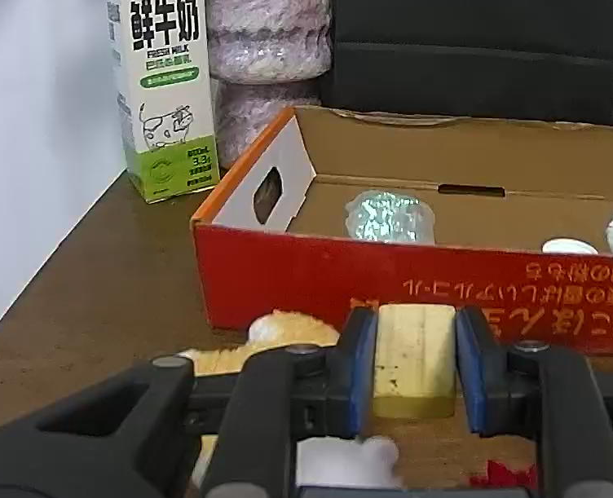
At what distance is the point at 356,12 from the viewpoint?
481 mm

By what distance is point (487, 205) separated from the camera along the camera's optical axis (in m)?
0.495

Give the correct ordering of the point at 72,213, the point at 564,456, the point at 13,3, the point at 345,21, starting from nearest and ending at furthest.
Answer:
1. the point at 564,456
2. the point at 345,21
3. the point at 13,3
4. the point at 72,213

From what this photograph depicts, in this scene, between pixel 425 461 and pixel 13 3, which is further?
pixel 13 3

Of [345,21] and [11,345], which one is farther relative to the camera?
[345,21]

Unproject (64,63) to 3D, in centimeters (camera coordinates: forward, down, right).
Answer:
(64.7, -20.4, -28.9)

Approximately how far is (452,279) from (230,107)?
30.9cm

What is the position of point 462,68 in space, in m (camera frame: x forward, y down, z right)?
(0.487, -0.153, 0.130)

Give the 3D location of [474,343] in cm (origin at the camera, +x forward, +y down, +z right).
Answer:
(11.5, 1.9, 3.2)

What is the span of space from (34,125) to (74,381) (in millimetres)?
473

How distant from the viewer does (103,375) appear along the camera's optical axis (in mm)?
330

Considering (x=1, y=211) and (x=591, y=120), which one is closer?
(x=591, y=120)

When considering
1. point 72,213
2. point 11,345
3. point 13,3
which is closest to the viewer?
point 11,345

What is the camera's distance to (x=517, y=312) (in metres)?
0.312

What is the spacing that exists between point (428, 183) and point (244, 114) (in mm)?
174

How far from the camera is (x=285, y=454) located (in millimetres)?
73

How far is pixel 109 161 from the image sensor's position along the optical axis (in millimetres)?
702

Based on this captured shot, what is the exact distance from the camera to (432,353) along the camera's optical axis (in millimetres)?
127

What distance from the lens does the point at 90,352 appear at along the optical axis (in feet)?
1.138

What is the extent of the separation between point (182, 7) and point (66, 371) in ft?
0.958

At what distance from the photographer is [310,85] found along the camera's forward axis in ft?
1.718

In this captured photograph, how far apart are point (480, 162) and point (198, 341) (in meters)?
0.289
